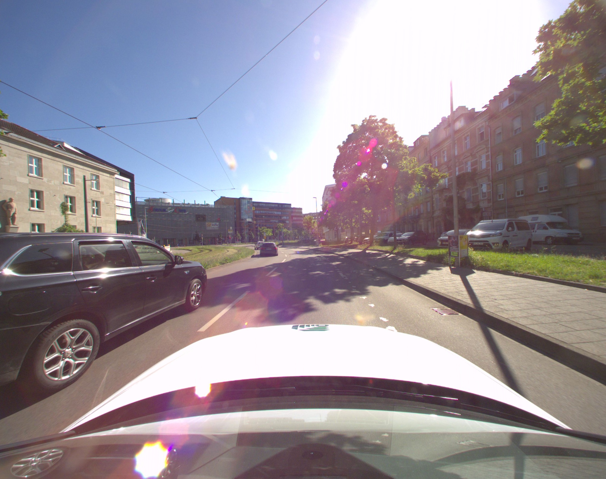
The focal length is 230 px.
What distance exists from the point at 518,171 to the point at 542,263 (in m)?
24.3

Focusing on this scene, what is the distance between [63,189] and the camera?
87.6ft

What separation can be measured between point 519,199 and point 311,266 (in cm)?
2627

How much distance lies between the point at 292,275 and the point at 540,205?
2728 centimetres

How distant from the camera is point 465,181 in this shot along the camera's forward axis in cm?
3211

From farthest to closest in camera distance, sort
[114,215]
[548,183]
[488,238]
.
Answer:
[114,215], [548,183], [488,238]

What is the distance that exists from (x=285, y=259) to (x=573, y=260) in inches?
568

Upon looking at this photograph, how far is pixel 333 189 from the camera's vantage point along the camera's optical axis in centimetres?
2263

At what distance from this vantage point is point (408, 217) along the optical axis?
169 feet

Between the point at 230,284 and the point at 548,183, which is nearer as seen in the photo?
the point at 230,284

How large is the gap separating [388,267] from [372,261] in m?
2.91

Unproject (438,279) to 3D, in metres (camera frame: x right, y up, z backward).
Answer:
(4.07, -1.25, -7.03)

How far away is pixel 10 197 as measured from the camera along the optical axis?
2194cm

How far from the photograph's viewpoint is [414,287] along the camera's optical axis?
6.88 m

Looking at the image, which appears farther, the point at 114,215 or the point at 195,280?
the point at 114,215

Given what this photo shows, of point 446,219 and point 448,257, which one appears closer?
point 448,257

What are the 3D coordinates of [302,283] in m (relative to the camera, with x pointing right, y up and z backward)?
(-0.16, -1.54, -7.83)

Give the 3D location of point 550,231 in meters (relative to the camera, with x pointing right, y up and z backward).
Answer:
(19.28, 0.52, -17.93)

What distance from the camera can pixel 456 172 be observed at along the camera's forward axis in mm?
8987

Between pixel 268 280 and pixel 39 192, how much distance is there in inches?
1298

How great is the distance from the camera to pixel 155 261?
13.0 ft

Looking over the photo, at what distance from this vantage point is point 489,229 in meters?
13.0

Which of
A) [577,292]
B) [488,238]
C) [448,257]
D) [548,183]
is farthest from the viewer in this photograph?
[548,183]
